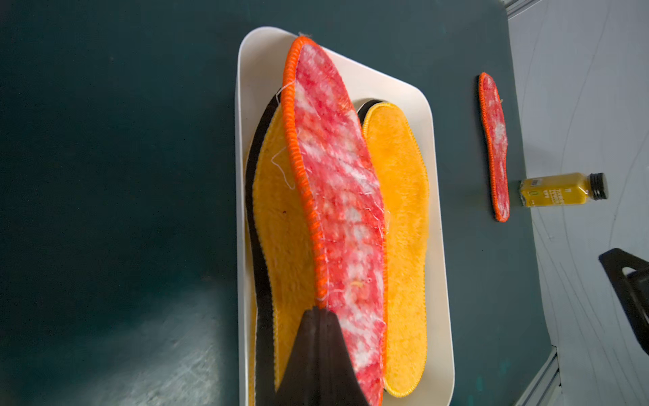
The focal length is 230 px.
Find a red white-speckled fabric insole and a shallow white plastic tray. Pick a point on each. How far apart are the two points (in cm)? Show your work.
Red white-speckled fabric insole: at (490, 99), depth ≈ 37.9 cm
Shallow white plastic tray: at (388, 89), depth ≈ 20.4 cm
Offset across the image ≈ 23.0 cm
Depth offset = 37.9 - 20.4 = 17.5 cm
Total distance = √(offset across the image² + depth offset²) = √(23.0² + 17.5²) = 28.9 cm
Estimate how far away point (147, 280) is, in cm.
12.4
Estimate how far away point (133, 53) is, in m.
0.129
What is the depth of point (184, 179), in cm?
13.8
